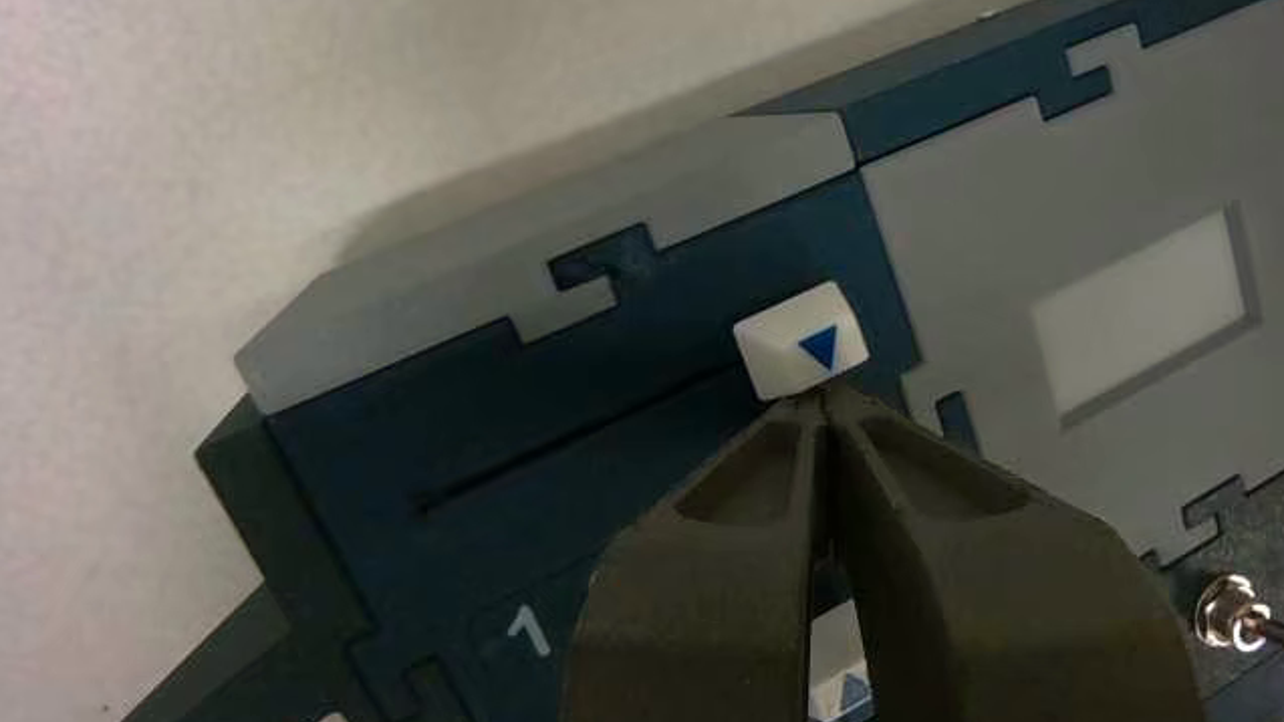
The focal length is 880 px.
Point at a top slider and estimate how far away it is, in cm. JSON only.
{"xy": [801, 351], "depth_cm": 13.4}
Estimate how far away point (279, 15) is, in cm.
19.3
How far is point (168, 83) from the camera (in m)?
0.188
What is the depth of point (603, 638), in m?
0.071
